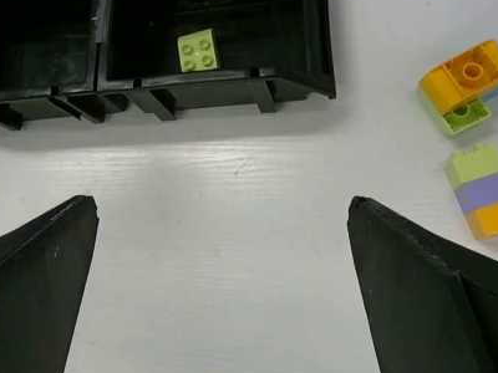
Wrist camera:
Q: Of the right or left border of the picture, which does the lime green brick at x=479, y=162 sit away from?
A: left
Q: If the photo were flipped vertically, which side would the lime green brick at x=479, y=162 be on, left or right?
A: right
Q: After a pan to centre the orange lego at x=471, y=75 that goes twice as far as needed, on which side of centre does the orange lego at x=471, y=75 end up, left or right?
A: left
